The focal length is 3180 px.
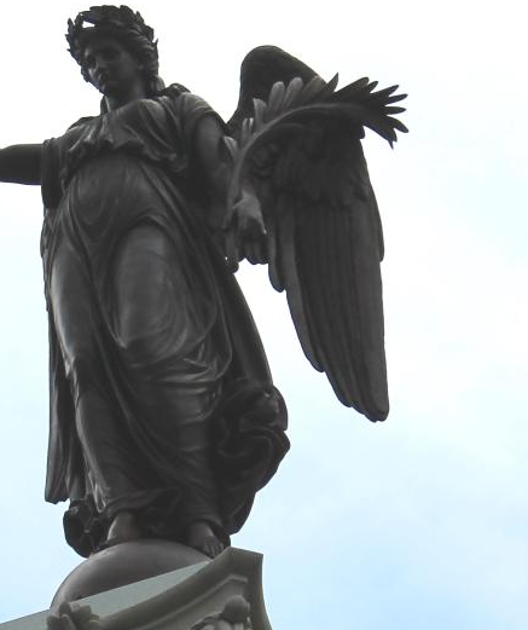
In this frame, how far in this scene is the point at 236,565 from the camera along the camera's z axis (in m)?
12.1

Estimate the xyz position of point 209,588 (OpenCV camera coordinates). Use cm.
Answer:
(-21, 105, 1217)

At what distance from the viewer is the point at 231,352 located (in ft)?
44.9

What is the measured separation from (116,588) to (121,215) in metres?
1.91

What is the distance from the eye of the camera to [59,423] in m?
13.9

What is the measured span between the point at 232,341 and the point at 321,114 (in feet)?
3.46

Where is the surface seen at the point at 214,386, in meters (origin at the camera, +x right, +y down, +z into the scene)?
(-0.21, 0.30, 13.53)

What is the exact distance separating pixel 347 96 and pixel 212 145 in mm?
708

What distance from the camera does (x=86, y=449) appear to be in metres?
13.5

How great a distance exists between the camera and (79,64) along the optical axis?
14.5 meters

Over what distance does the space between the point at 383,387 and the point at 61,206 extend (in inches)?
64.7

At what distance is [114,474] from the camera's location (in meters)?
13.3

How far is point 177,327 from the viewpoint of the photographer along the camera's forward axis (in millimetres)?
13532

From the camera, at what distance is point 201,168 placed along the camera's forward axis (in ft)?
46.1

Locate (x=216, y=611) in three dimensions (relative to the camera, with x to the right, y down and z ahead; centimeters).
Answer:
(-18, 114, 1216)

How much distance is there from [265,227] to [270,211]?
38cm

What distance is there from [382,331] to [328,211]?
59cm

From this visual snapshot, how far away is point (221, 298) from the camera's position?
1380cm
